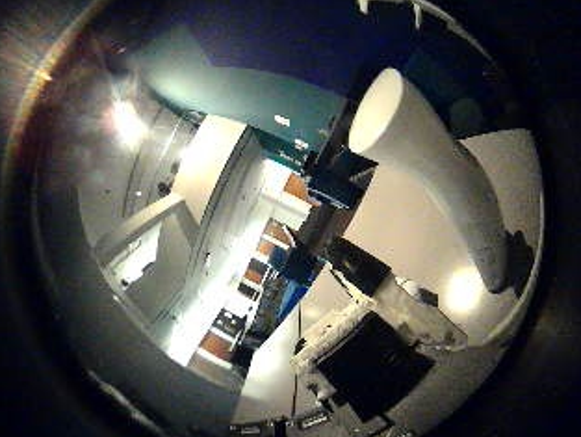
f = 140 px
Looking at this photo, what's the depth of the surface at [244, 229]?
6.060 metres

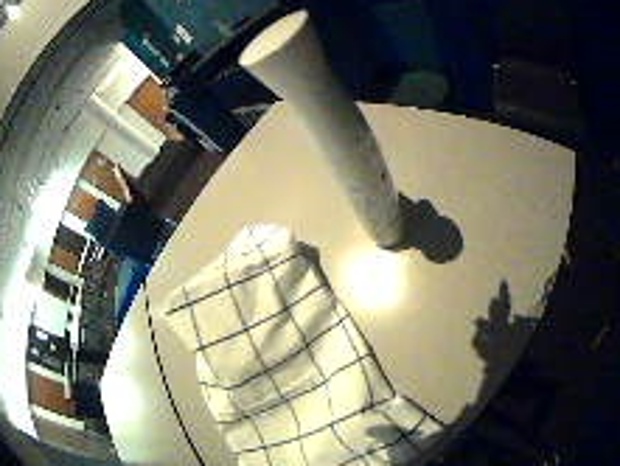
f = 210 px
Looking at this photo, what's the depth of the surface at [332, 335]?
0.256 metres

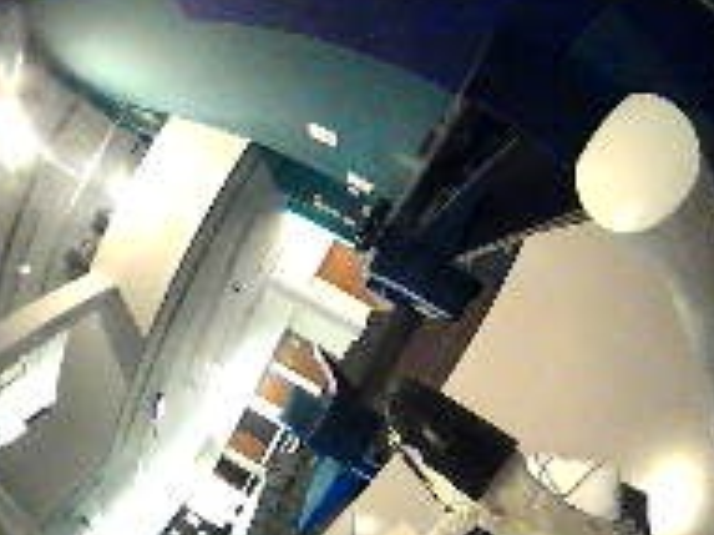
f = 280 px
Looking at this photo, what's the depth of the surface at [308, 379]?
5.517 metres

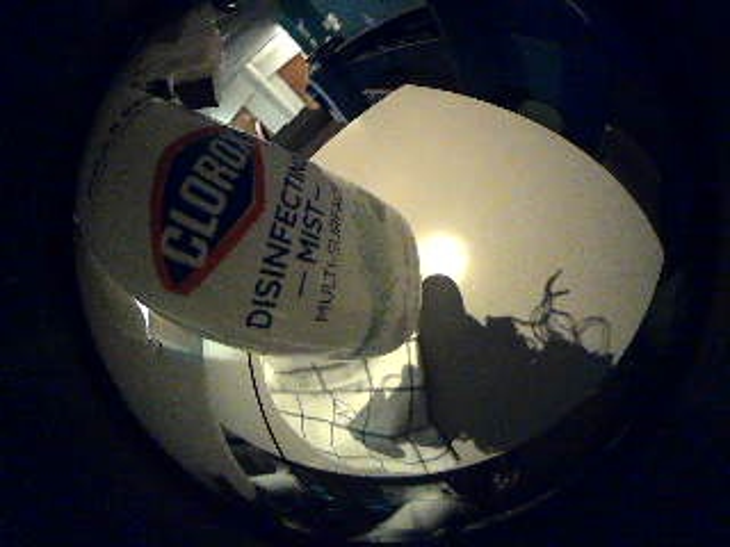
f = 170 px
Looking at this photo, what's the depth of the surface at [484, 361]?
0.134 metres

